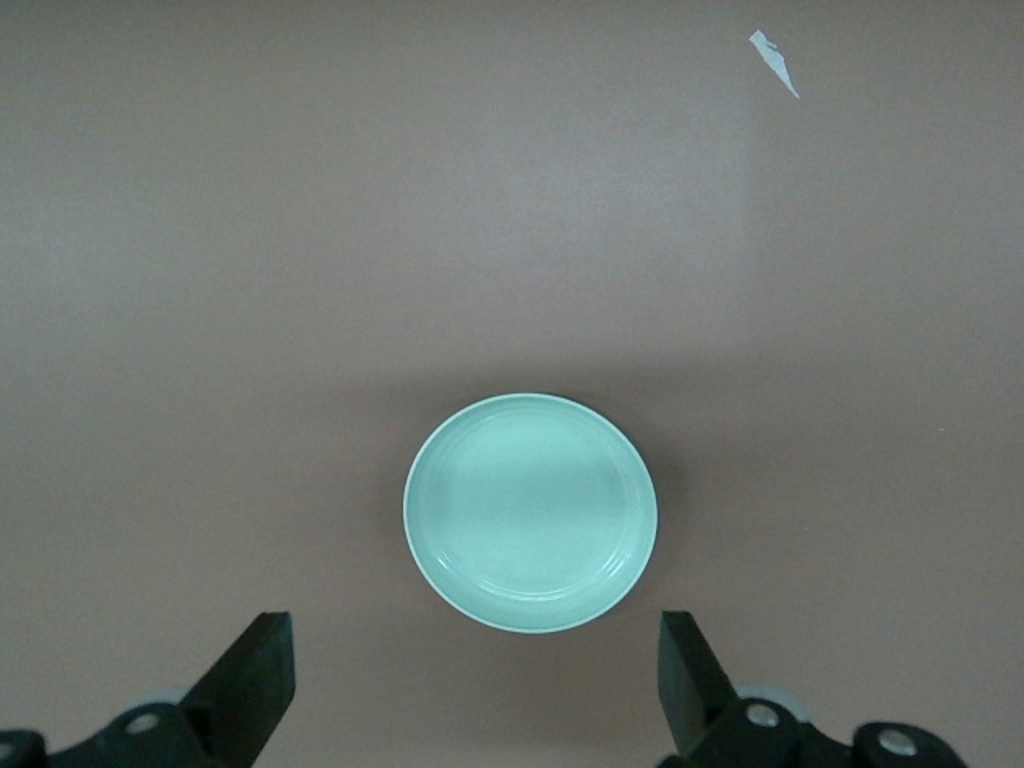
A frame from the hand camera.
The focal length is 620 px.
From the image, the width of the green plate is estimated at 19.5 centimeters.
